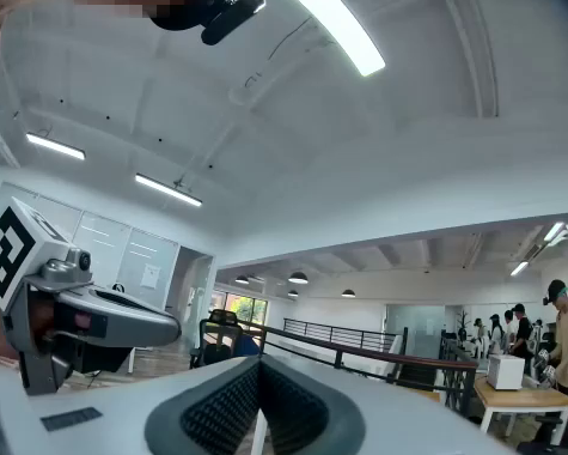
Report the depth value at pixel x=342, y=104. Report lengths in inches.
Depth: 91.0 inches.

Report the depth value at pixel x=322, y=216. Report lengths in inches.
Depth: 101.6 inches.

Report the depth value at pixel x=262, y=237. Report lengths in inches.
Depth: 133.7 inches.

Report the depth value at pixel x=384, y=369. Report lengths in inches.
Depth: 139.1 inches.

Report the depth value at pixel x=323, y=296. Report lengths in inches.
Depth: 305.8 inches.

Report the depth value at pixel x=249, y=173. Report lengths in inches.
Depth: 137.8 inches.

